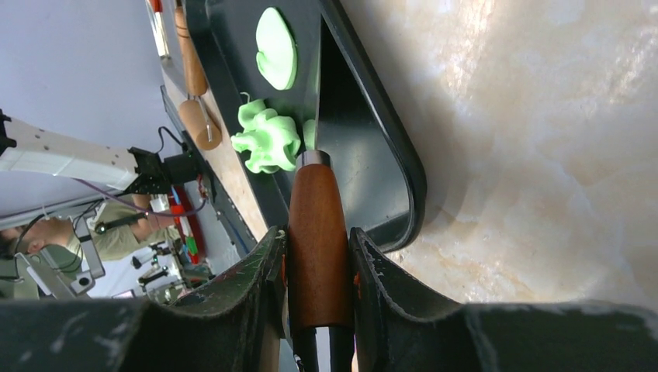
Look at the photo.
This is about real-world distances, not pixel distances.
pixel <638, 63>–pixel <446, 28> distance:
70 mm
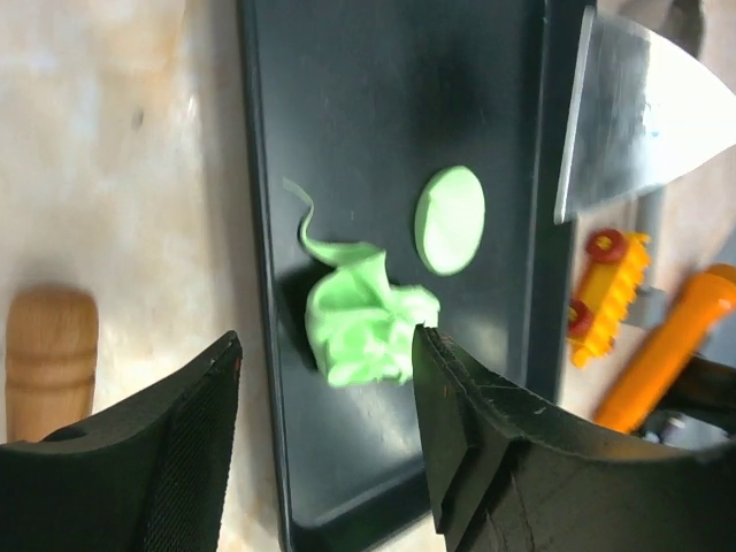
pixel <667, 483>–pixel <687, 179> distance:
566 mm
